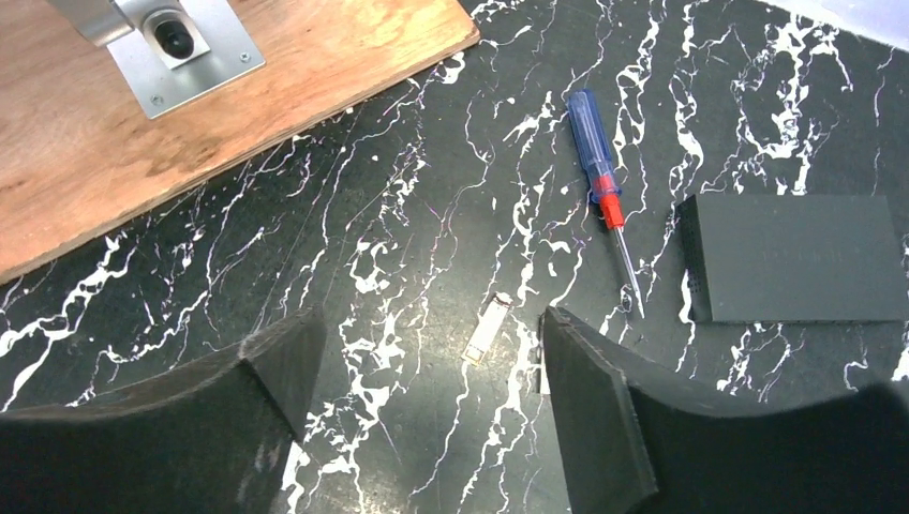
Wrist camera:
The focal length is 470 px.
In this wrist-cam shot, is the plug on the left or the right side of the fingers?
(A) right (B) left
(A) right
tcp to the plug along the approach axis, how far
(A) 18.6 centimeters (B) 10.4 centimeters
(B) 10.4 centimeters
